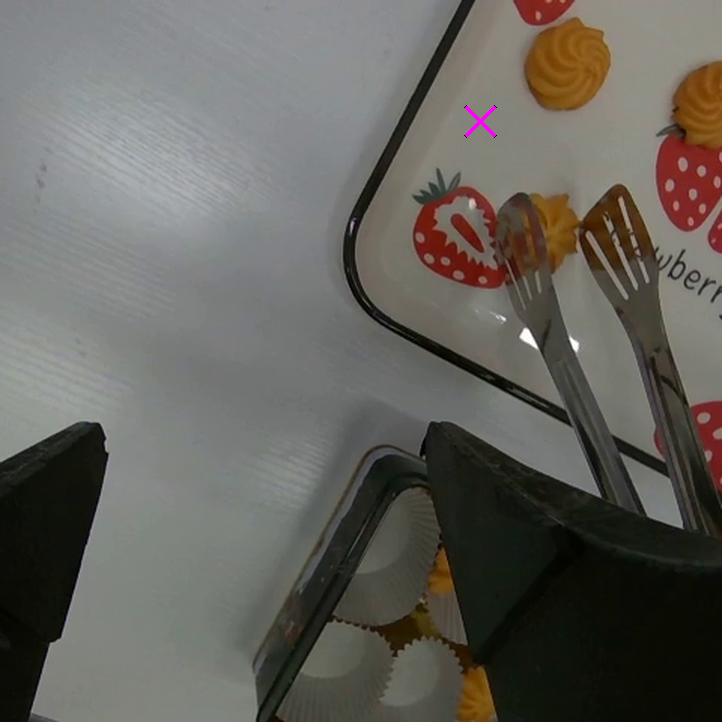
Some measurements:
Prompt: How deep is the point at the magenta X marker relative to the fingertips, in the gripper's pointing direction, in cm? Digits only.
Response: 20.2

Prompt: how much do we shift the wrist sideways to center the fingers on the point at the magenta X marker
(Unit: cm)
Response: 10.4 to the right

